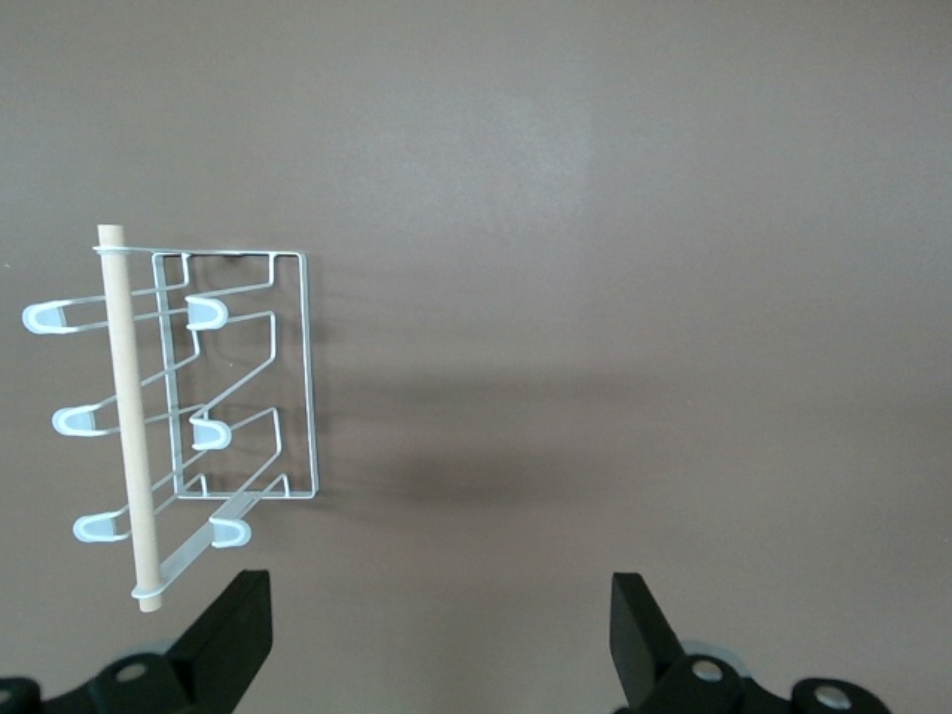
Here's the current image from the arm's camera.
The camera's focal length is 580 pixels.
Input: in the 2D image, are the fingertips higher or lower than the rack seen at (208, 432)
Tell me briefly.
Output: In the 2D image, the fingertips appear lower than the rack seen at (208, 432).
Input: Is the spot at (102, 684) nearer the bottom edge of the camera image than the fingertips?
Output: Yes.
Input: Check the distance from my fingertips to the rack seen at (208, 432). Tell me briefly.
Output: About 27.0 cm.
